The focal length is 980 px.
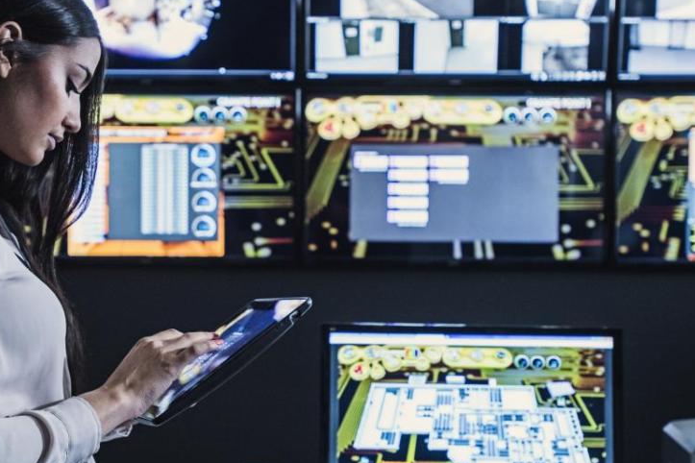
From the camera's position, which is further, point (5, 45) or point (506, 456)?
point (506, 456)

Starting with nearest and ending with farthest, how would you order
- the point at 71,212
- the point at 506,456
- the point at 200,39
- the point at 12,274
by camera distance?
the point at 12,274, the point at 71,212, the point at 506,456, the point at 200,39

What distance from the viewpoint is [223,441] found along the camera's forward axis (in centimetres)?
263

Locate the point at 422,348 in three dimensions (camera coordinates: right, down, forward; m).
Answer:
(0.16, 0.25, 2.08)

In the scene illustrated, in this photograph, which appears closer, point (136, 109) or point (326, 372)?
point (326, 372)

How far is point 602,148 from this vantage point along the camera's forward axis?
8.41 ft

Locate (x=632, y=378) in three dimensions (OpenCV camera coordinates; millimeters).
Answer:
(751, 390, 2655)

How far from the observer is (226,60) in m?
2.52

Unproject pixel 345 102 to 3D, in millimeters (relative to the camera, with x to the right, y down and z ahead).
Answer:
(-6, -335, 2532)

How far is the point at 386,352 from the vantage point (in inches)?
82.0

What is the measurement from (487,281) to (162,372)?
1.50m

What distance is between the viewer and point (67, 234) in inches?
99.4

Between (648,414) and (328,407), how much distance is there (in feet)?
3.37

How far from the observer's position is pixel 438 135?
2.54 metres

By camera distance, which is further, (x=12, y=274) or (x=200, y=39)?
(x=200, y=39)

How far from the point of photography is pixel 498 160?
255 centimetres

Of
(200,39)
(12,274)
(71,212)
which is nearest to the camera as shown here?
(12,274)

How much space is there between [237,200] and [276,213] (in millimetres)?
107

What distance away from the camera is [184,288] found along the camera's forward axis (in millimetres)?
2599

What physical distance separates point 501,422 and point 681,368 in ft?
2.66

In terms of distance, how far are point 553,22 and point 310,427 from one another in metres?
1.24

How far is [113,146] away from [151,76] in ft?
0.68

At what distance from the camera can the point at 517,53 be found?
2534 millimetres
